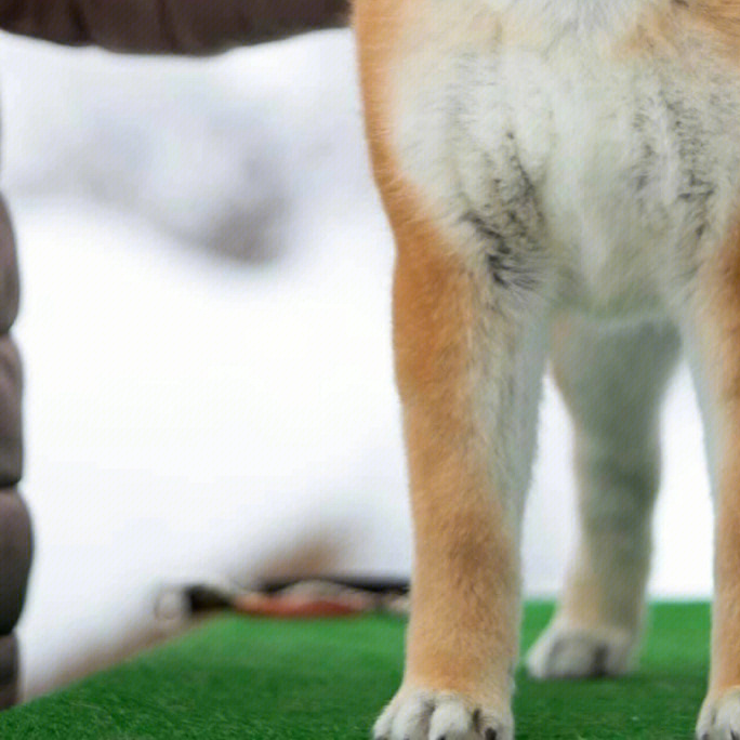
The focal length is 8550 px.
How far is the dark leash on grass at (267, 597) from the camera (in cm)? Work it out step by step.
Edges: (158, 599), (408, 596)
Physical size ≈ 10.4 cm
Size in the image = √((408 − 158)² + (599 − 596)²) = 250 px
Depth = focal length × physical size / size in the image = 8550 × 10.4 / 250 = 355.7 cm
